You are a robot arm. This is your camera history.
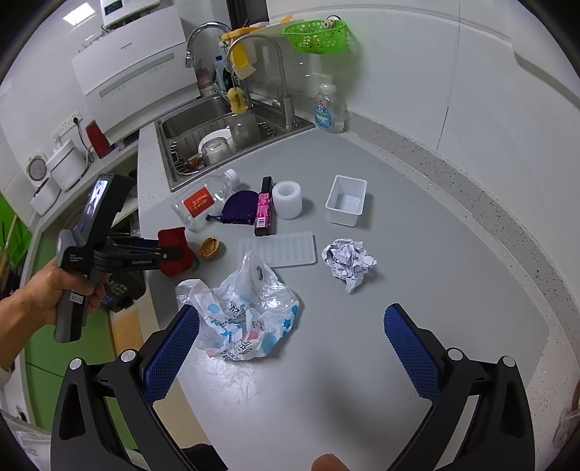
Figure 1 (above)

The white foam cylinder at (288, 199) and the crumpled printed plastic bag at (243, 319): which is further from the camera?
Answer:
white foam cylinder
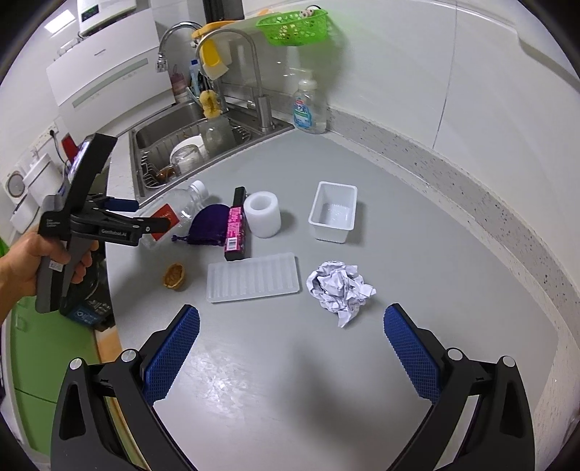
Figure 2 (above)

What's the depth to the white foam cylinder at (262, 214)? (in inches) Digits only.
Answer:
10.2
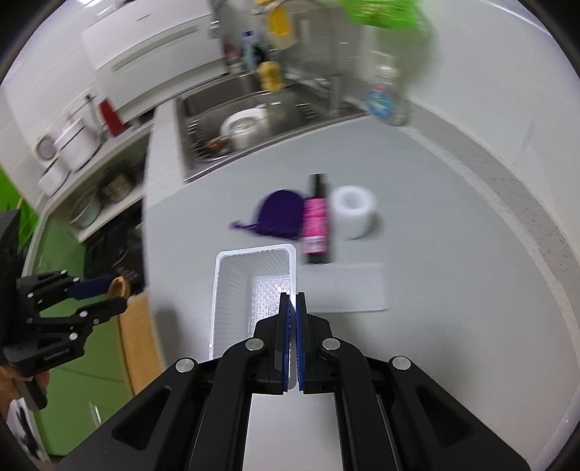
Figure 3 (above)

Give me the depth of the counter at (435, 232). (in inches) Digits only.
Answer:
9.4
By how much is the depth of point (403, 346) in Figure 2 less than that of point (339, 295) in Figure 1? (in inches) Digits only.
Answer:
7.4
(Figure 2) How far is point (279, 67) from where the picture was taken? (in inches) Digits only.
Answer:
17.9
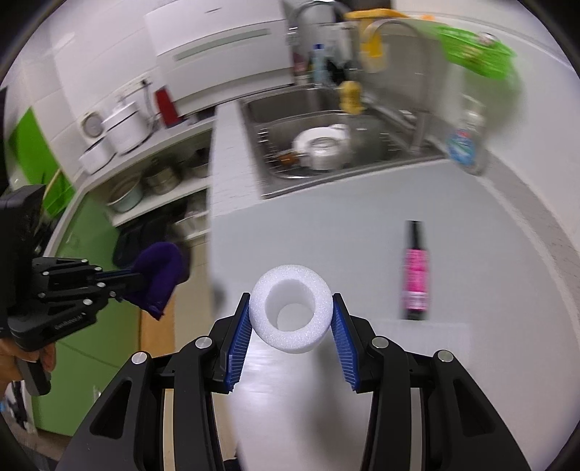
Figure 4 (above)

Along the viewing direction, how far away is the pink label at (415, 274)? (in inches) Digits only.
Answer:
8.2
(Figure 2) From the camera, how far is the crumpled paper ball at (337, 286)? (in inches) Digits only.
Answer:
7.8
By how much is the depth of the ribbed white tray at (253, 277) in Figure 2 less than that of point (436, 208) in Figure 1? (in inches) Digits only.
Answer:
3.3
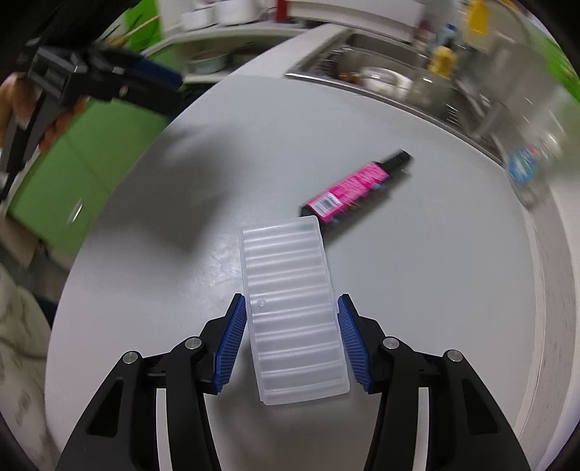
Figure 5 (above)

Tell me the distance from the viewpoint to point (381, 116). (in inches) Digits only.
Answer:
9.3
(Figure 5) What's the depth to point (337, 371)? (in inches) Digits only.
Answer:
4.1
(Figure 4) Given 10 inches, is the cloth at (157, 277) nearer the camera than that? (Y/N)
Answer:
Y
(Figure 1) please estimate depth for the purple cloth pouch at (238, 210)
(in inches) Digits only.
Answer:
14.2
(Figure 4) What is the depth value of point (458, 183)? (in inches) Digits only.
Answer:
12.4
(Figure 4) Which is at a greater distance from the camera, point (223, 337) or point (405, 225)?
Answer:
point (405, 225)
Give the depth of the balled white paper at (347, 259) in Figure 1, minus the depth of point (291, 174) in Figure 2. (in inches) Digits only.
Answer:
-4.7
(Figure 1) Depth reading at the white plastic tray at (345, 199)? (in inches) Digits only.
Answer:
14.3
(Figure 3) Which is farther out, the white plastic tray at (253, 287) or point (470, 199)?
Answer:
point (470, 199)
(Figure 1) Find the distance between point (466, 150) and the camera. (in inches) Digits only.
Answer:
10.7
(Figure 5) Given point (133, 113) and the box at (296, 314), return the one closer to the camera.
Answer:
box at (296, 314)
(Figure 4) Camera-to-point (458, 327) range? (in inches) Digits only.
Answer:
7.1
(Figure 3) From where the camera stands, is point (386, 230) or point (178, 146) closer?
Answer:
point (386, 230)
